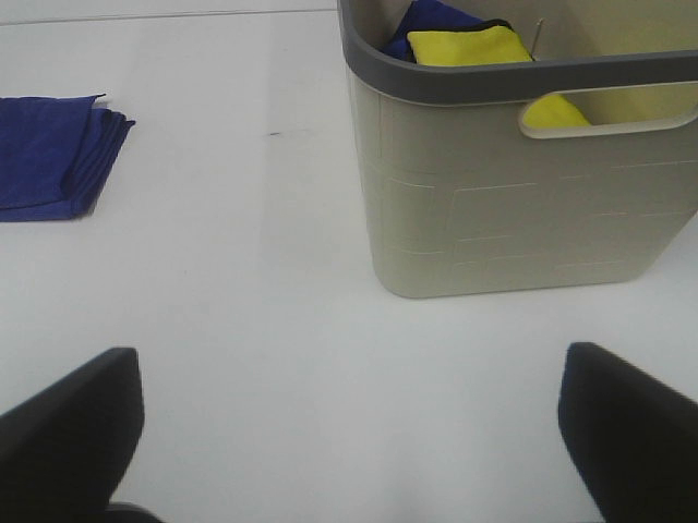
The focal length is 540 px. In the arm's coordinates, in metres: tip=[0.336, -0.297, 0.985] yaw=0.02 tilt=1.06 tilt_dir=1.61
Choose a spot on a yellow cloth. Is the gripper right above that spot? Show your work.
Yellow cloth: pixel (474, 45)
Going straight down, the gripper lands: below the picture
Error right in the picture: about 0.115 m
Error up in the picture: about 0.399 m
Picture right, in the arm's axes = (cos(yaw), sin(yaw)) = (cos(0.02), sin(0.02)) = (1.000, 0.020)
Picture up, in the arm's axes = (-sin(yaw), cos(yaw)) = (-0.020, 1.000)
Move = error right * picture right + error up * picture up = 0.115 * (1.000, 0.020) + 0.399 * (-0.020, 1.000) = (0.107, 0.401) m
Goal = tip + move = (0.336, -0.297) + (0.107, 0.401) = (0.443, 0.104) m
Length of the move = sqrt(0.107^2 + 0.401^2) = 0.415 m
Lined up (within 0.02 m)? 0.415 >= 0.02, so no
